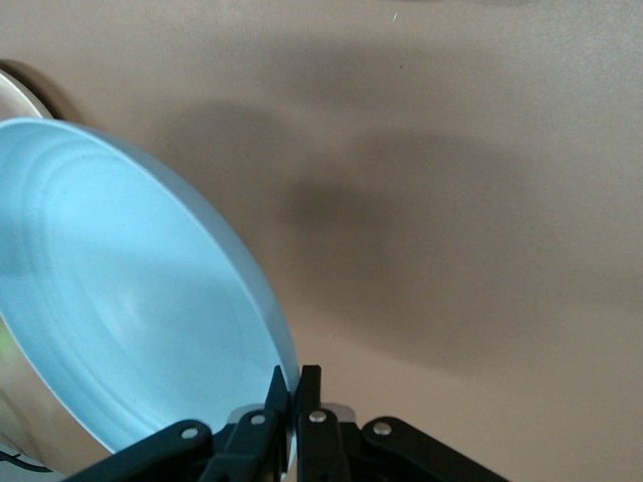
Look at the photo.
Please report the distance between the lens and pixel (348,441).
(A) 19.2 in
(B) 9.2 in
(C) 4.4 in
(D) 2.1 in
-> (C)
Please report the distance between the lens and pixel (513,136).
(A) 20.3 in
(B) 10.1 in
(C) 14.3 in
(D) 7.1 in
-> (B)
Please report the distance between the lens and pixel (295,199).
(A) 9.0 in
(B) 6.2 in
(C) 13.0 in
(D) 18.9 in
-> (C)
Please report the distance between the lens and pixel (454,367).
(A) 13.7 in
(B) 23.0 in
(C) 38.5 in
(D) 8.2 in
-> (A)
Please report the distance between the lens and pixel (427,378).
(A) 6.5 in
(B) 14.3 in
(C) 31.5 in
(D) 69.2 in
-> (B)
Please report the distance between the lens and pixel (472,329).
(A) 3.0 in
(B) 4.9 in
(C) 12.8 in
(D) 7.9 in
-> (C)
